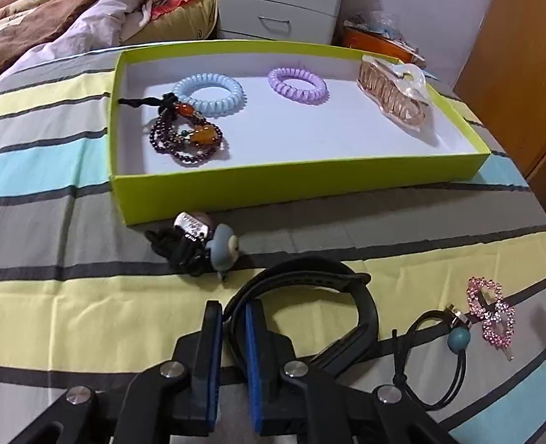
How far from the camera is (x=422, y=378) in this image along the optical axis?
4.88 inches

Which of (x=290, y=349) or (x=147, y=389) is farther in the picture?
(x=290, y=349)

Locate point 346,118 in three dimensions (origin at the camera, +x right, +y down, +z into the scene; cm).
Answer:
(6.1, -8.3, 23.2)

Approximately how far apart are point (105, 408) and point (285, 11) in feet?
3.355

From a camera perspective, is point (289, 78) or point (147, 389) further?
point (289, 78)

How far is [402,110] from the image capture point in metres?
0.232

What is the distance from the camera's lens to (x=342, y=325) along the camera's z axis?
134 millimetres

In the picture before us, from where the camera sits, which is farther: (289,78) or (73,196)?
(289,78)

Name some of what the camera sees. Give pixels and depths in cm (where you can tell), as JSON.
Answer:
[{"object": "pink rhinestone clip", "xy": [491, 316]}, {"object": "black wristband", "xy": [315, 280], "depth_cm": 13.6}, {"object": "green tray", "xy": [286, 187], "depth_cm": 15.5}, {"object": "striped bedspread", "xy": [37, 310], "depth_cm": 10.4}]

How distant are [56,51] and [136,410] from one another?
562 mm

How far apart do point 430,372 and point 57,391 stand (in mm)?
173

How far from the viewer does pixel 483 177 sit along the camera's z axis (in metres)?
0.240

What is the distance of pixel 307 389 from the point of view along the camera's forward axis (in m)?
0.071

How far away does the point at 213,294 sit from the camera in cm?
13.0

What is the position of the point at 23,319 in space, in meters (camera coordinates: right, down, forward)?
(-0.113, 0.045, 0.100)

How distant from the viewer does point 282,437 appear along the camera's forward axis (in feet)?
0.328

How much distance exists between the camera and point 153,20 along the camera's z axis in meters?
0.630

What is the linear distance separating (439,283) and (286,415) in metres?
0.133
